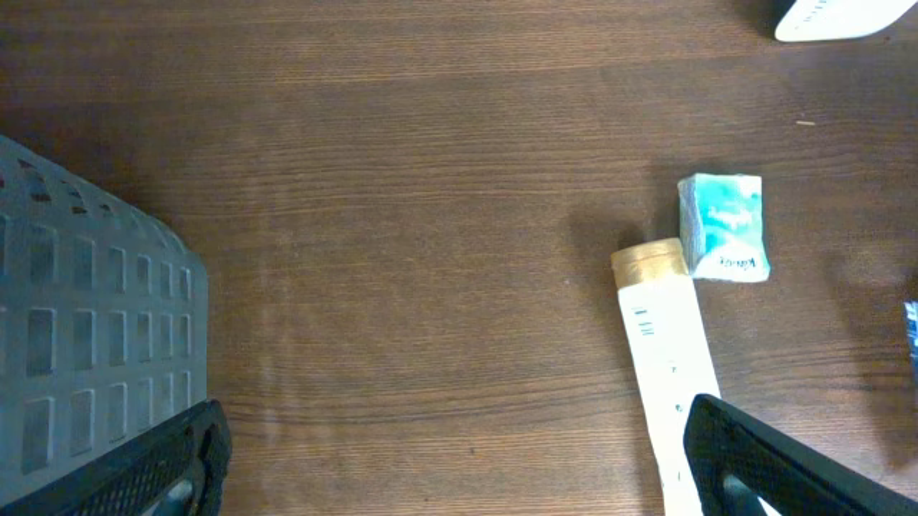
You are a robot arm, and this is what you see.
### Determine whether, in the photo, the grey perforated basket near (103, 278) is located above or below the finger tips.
The grey perforated basket near (103, 278) appears above the finger tips in the photo.

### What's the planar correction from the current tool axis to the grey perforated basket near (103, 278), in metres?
Go 0.172 metres to the left and 0.034 metres down.

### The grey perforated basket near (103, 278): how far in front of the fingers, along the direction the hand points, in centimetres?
12.4 centimetres ahead.

